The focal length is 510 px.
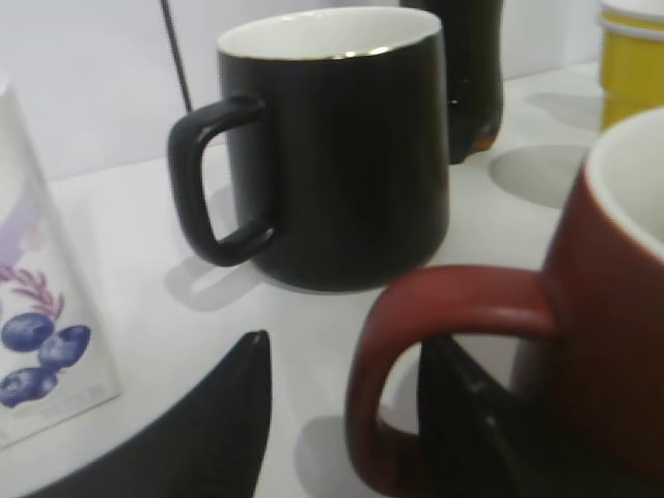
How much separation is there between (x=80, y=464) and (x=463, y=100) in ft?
0.732

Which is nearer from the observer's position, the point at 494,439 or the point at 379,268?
the point at 494,439

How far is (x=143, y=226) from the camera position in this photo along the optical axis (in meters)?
0.250

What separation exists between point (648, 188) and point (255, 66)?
113mm

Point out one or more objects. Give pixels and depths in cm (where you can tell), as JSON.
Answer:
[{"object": "carton", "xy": [40, 310], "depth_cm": 13.3}, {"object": "red cup", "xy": [613, 310]}]

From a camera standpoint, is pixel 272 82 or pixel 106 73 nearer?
pixel 272 82

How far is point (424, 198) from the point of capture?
0.188 meters

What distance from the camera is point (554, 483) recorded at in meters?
0.064

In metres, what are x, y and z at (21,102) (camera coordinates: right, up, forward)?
(-0.171, 0.070, 0.283)

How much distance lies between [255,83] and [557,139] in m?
0.208

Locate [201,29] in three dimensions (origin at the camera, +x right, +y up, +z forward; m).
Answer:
(-0.077, 0.118, 0.302)

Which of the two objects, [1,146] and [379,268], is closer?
[1,146]

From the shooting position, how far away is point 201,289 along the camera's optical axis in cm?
20.2

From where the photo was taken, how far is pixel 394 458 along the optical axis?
0.110m

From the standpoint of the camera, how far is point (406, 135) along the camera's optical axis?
17.0 cm

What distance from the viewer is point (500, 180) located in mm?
263

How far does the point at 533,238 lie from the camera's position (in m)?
0.217

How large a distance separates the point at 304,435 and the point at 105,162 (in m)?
0.236
